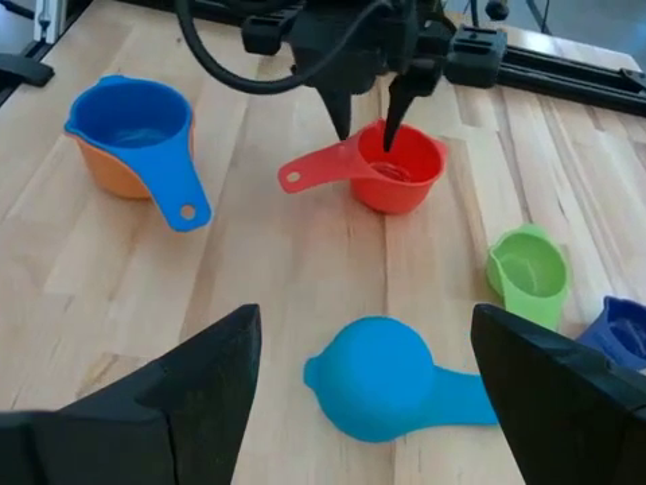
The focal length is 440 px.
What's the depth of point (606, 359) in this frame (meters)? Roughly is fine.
0.07 meters
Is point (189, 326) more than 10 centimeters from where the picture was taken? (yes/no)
Yes
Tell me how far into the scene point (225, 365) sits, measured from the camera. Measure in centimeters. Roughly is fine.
8 centimeters
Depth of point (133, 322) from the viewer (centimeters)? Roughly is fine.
28 centimeters
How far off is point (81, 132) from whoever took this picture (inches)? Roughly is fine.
12 inches
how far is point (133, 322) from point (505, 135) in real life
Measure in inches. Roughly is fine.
17 inches
